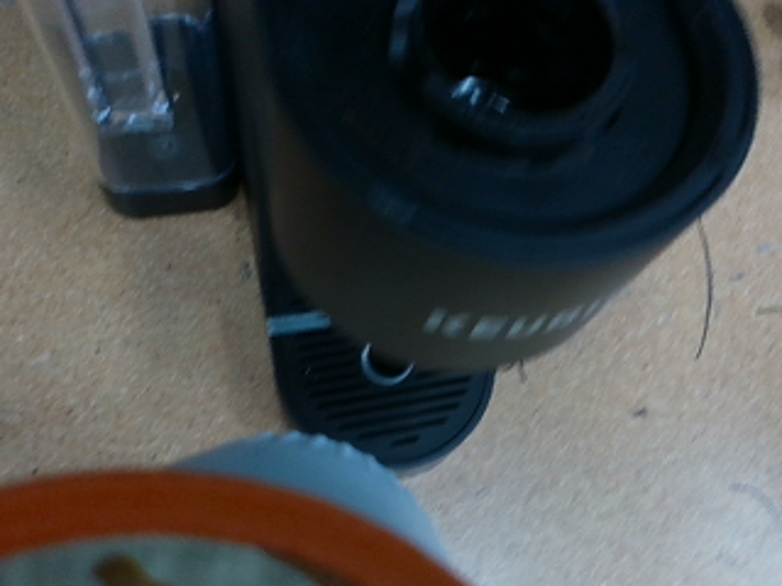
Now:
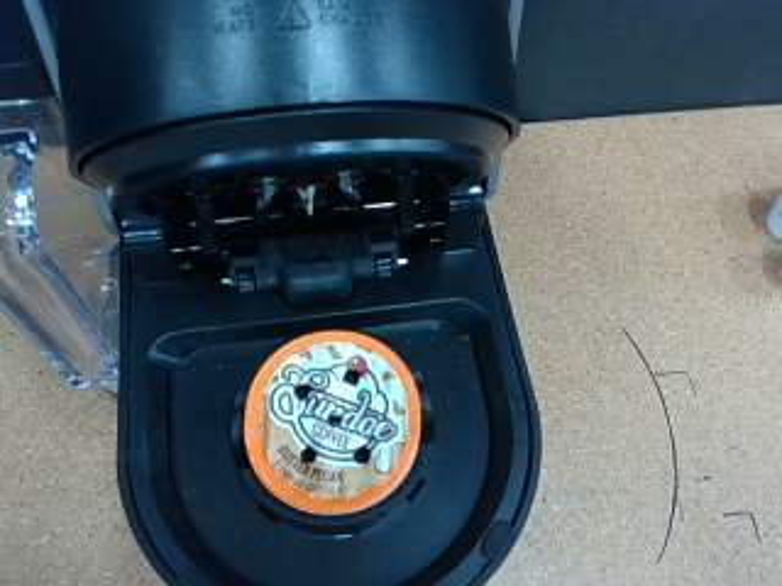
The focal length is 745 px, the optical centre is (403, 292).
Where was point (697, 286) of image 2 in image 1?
hidden
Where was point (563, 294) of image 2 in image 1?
hidden
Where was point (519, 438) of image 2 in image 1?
[729, 69]
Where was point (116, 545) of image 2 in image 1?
[130, 359]
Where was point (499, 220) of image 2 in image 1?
hidden
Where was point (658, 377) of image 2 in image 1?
hidden
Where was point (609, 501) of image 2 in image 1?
[646, 302]
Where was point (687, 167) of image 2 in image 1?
out of view
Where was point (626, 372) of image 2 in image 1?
hidden
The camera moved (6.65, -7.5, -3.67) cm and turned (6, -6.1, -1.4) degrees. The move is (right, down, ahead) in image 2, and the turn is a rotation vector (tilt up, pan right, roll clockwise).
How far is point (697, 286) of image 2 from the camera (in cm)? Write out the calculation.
In image 1: hidden, so can't triangulate
Depth ≈ 55.6 cm
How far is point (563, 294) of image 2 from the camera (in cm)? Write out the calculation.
In image 1: hidden, so can't triangulate
Depth ≈ 54.7 cm
